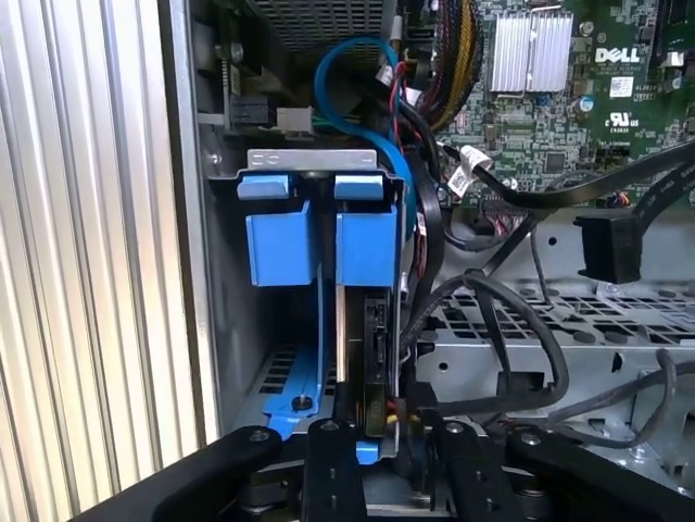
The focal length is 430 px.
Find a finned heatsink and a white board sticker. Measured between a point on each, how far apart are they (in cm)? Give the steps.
Finned heatsink: pixel (532, 40), depth ≈ 24.8 cm
White board sticker: pixel (621, 84), depth ≈ 25.9 cm
Offset in the image plane ≈ 6.3 cm
Depth offset = 25.9 - 24.8 = 1.1 cm
Straight-line distance = √(offset in the image plane² + depth offset²) = √(6.3² + 1.1²) = 6.4 cm
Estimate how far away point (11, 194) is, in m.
0.31
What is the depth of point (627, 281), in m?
0.09
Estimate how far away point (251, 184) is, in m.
0.14
